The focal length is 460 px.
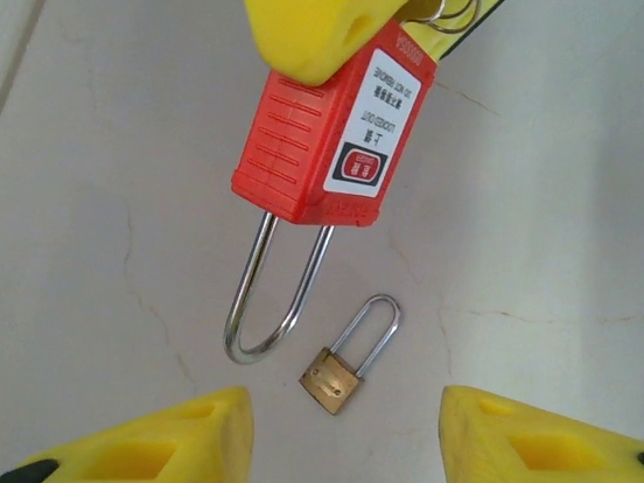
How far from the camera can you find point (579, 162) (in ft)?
0.827

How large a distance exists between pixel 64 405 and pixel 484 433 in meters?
0.361

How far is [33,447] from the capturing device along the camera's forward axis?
345mm

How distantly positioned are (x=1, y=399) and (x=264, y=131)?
395mm

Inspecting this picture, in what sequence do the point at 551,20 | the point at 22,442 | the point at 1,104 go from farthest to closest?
the point at 1,104
the point at 22,442
the point at 551,20

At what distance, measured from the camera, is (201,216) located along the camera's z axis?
0.344m

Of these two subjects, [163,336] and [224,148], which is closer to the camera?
[163,336]

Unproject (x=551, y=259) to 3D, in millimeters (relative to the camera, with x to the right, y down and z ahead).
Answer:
(125, 10, 244)

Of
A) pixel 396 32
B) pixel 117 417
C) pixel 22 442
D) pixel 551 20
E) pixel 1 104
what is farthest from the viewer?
pixel 1 104

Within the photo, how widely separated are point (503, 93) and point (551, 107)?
3.0 centimetres

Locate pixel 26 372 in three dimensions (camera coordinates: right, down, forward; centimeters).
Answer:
(-23.4, 10.4, 36.8)

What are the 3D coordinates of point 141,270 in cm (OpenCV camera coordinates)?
(-13.6, 2.2, 35.2)

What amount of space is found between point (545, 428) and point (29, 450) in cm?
39.4

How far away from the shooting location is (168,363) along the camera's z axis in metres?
0.320

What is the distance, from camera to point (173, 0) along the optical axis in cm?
42.6

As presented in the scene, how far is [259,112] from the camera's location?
0.097 metres

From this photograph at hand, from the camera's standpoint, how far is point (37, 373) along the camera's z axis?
363 millimetres

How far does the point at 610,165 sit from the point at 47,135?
0.466 meters

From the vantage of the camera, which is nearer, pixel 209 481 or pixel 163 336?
pixel 209 481

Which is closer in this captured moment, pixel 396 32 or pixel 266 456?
pixel 396 32

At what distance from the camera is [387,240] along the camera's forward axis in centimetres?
28.3

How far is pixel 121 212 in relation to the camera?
0.375m

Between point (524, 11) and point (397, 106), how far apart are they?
9.68 inches
